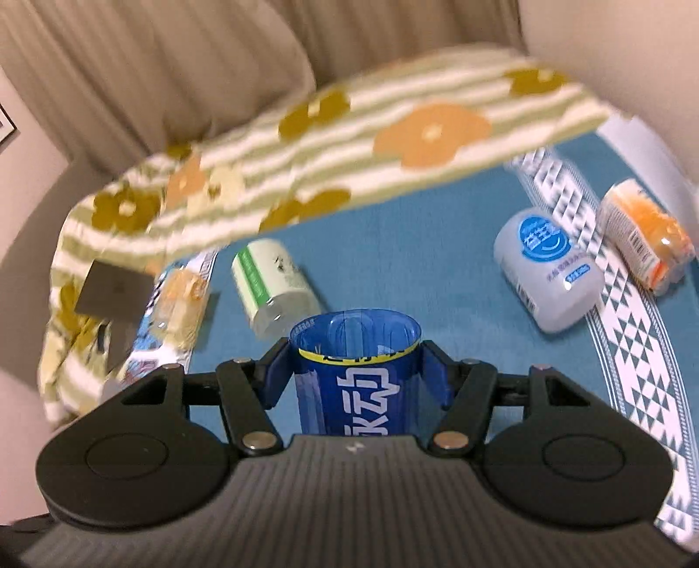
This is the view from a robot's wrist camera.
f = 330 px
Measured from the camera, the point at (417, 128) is 74.5 cm away.
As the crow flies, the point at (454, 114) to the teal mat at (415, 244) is 59.3 cm.
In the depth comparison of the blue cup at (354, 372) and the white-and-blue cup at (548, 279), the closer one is the blue cup.
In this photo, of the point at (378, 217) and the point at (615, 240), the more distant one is the point at (378, 217).
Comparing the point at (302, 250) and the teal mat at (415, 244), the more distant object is the point at (302, 250).
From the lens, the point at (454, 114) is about 72.9 cm away.
